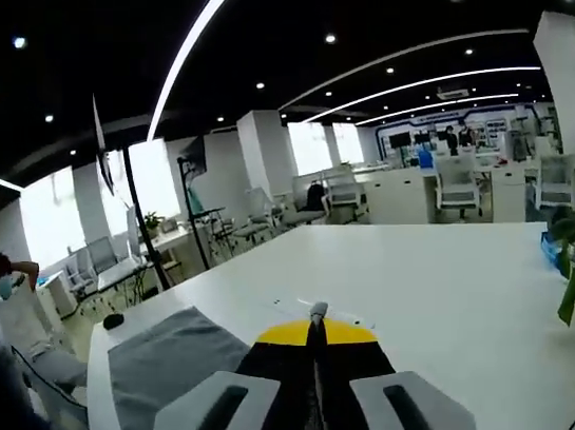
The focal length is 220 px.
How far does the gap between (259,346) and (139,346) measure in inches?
23.30

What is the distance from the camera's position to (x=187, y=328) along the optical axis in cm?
49.0

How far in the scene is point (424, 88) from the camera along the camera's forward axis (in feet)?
13.937

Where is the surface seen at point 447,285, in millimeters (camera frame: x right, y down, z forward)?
(346, 154, 377)

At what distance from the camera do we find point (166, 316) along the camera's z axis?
1.870 ft

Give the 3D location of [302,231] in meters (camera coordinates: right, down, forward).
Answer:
(0.076, 0.084, 1.147)

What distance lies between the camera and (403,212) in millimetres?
2405

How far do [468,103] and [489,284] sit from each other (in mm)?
6777

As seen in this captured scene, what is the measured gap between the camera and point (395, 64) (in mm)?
3250

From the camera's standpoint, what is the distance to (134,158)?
3794 millimetres

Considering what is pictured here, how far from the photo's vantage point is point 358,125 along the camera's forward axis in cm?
549.8

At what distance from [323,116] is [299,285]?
575.4 centimetres

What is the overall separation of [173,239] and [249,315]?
197.5cm

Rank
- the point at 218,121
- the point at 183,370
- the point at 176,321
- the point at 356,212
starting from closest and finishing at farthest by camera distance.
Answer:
the point at 183,370 < the point at 176,321 < the point at 356,212 < the point at 218,121

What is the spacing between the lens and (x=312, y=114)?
18.022 feet

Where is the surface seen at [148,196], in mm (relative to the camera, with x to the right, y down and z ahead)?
(-2897, -392, 3964)

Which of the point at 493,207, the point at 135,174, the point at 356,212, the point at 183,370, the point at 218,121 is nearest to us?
the point at 183,370

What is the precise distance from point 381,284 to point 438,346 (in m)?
0.244

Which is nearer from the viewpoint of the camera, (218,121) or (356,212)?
(356,212)

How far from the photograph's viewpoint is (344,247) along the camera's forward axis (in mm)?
787

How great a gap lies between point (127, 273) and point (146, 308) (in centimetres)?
19.0

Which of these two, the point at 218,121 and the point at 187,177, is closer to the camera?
the point at 187,177

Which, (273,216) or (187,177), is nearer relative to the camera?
(187,177)
